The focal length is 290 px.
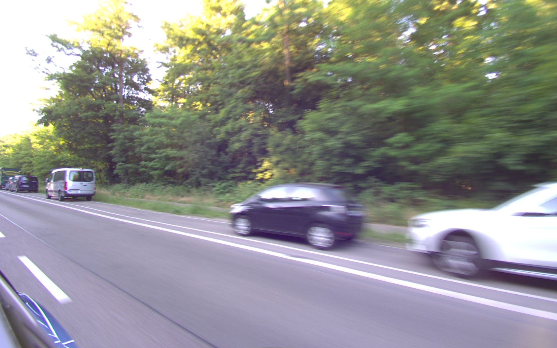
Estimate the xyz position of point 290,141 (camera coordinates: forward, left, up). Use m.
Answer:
(17.36, -1.00, 1.86)

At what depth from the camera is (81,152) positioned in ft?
104

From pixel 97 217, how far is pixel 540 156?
54.3 feet

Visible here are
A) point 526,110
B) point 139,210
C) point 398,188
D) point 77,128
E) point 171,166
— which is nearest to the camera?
point 526,110

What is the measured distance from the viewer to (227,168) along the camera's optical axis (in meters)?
23.1

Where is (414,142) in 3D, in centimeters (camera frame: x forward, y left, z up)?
(1143, -553, 116)

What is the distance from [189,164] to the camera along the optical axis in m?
23.9

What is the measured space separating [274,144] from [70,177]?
49.1ft

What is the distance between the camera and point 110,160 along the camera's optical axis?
114 feet

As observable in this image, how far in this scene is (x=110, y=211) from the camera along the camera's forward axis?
1518 centimetres

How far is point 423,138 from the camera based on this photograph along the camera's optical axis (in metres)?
11.8

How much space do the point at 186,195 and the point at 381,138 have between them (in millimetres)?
14122

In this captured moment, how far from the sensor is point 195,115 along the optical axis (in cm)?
2319

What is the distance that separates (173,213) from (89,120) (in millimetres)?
25328

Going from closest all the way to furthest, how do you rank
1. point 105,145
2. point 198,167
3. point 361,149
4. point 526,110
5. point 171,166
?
point 526,110, point 361,149, point 198,167, point 171,166, point 105,145

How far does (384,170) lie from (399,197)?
8.42ft

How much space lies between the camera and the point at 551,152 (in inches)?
361

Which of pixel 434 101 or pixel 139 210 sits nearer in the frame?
pixel 434 101

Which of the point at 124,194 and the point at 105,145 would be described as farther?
the point at 105,145

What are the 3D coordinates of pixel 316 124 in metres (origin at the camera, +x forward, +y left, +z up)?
(14.29, -2.10, 2.34)

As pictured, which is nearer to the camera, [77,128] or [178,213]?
[178,213]

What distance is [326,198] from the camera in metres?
6.55

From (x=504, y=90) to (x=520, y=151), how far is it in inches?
108
